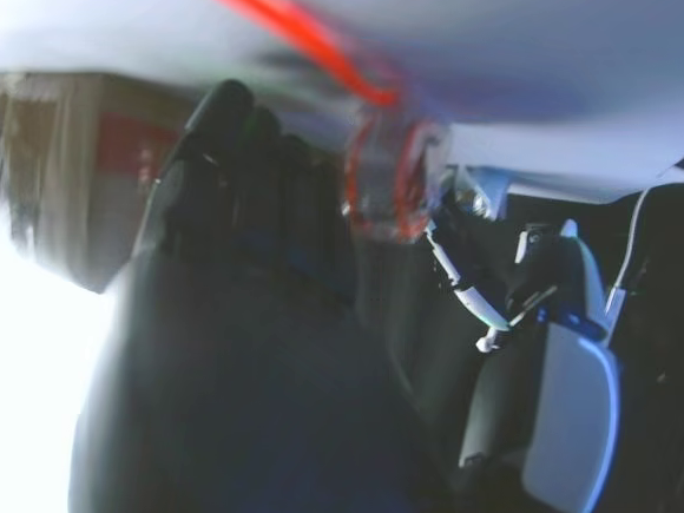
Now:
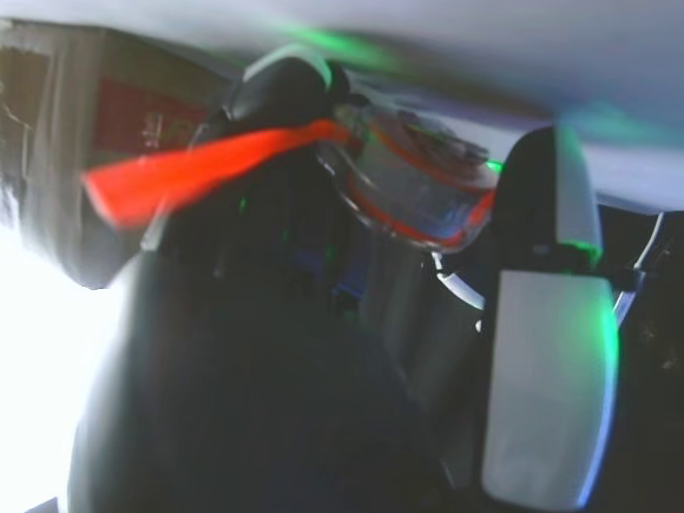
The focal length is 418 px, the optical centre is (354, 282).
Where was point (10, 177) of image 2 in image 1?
[25, 206]
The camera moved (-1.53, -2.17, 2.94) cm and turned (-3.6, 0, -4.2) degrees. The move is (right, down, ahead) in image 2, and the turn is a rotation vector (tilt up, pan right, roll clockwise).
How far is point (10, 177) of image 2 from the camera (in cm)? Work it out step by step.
Same point in image 1: (25, 206)
Lens distortion: too large to triangulate
Depth ~ 21.6 cm
